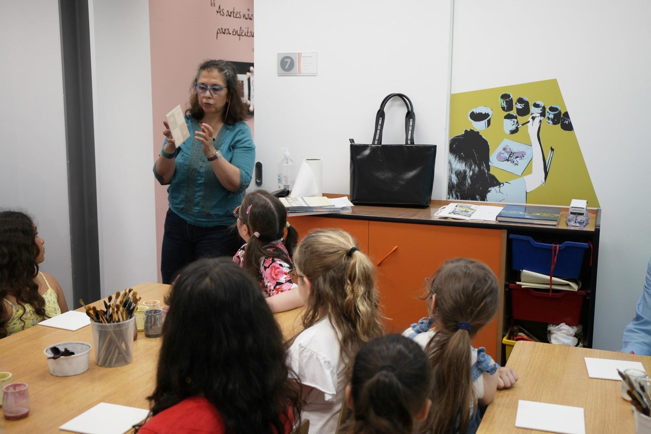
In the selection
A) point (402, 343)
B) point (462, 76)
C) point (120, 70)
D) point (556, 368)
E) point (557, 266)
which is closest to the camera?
point (402, 343)

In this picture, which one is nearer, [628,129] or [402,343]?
[402,343]

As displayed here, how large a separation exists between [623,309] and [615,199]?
22.3 inches

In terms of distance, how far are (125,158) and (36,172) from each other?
1.89 ft

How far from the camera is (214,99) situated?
2781 millimetres

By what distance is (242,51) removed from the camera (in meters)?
4.31

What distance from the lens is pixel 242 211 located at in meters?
2.33

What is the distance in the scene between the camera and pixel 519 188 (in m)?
3.05

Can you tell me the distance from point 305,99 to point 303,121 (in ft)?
0.43

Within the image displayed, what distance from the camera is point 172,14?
3.91 metres

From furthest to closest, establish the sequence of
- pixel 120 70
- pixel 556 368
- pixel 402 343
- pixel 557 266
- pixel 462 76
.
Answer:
pixel 120 70, pixel 462 76, pixel 557 266, pixel 556 368, pixel 402 343

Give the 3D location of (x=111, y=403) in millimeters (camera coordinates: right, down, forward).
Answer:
(-518, 452, 1382)

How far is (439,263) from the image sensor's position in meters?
2.74

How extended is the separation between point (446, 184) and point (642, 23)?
121cm

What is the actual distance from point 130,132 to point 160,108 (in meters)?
0.27

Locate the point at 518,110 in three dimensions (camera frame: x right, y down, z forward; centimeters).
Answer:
(101, -56, 300)

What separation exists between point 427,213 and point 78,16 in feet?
8.06

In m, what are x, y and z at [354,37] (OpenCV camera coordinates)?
(0.16, -1.01, 3.21)

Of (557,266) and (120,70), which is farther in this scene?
(120,70)

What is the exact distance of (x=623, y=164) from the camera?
9.25ft

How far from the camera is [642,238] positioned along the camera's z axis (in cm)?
283

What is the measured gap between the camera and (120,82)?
3.69 meters

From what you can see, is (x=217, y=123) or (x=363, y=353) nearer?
(x=363, y=353)
